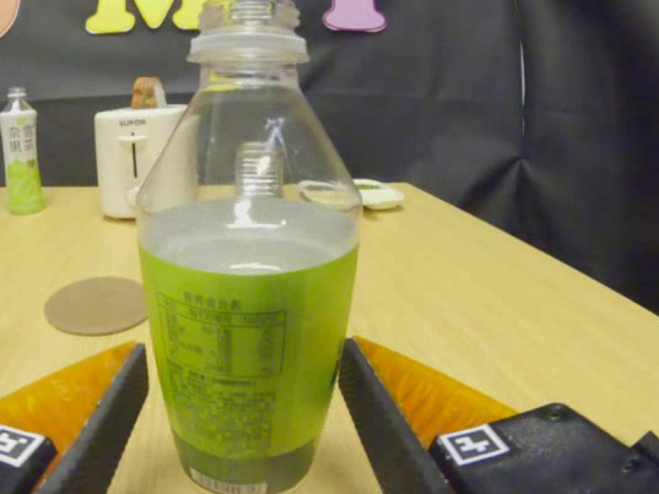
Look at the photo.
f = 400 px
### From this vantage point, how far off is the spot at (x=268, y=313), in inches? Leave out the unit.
4.0

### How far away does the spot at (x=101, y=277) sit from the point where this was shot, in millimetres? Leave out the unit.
290

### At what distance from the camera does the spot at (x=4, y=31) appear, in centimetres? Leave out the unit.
48.1

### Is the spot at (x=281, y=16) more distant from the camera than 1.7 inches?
yep

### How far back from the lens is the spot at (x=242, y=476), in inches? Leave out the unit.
4.9

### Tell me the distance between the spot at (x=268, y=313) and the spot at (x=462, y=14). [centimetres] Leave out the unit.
92.2

